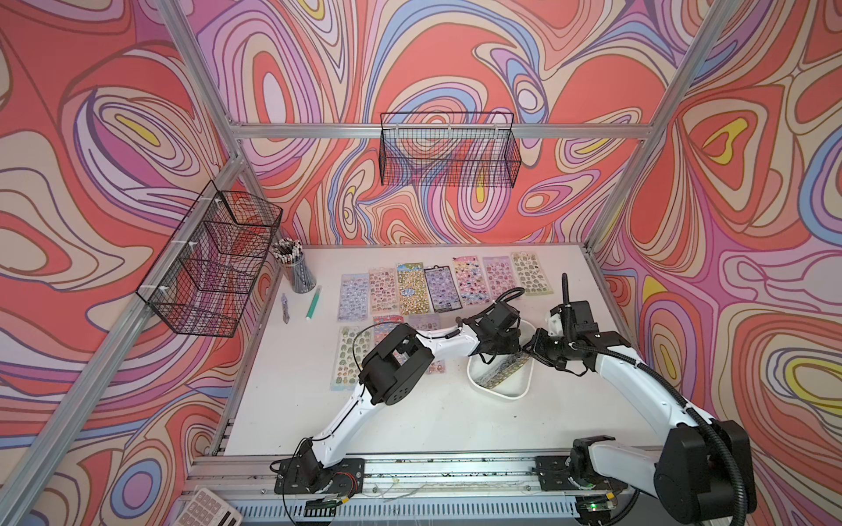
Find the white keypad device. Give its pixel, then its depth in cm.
(203, 508), 69.3 cm
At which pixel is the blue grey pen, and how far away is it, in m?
(284, 300), 1.054 m
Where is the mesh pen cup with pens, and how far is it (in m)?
(288, 253), 0.965 m
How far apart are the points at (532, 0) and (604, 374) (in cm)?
81.9
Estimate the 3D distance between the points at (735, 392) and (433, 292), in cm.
77.6
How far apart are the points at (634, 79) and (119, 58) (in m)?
1.13
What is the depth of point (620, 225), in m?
1.10
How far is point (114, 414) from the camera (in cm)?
58.1
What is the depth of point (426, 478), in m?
0.75
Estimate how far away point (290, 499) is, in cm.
72.2
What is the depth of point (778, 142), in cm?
60.8
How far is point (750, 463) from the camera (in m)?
0.41
